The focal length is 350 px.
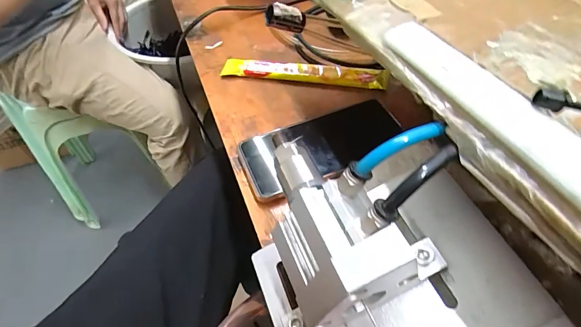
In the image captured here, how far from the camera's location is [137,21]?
102.0 cm

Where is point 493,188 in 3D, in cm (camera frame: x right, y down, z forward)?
(9.8, 1.2, 16.6)

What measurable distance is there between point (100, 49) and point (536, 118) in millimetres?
867

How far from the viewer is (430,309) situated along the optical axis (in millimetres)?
210

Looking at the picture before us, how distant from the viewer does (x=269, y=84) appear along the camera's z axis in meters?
0.42

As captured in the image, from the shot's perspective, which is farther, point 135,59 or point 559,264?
point 135,59

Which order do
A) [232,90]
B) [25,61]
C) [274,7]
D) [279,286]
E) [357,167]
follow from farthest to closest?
[25,61] → [232,90] → [274,7] → [279,286] → [357,167]

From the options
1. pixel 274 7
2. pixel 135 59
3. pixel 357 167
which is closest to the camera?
pixel 357 167

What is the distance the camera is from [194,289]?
1.401 feet

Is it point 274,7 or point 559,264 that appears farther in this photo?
point 274,7

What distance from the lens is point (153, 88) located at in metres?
0.81

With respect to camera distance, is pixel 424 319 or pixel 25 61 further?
pixel 25 61

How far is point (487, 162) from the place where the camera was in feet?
0.55

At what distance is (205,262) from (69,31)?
63.2cm

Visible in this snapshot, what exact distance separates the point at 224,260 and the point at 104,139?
128.9cm

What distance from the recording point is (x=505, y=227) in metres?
0.23

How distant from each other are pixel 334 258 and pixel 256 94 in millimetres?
276

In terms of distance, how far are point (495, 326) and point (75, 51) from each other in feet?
2.89

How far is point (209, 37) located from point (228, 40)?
0.04 m

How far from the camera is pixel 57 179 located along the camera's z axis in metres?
1.01

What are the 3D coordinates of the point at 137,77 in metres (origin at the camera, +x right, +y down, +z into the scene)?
(-0.357, -0.201, 0.805)

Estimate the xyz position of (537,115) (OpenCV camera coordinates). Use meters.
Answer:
(0.119, -0.023, 0.166)

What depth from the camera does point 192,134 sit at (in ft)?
2.52
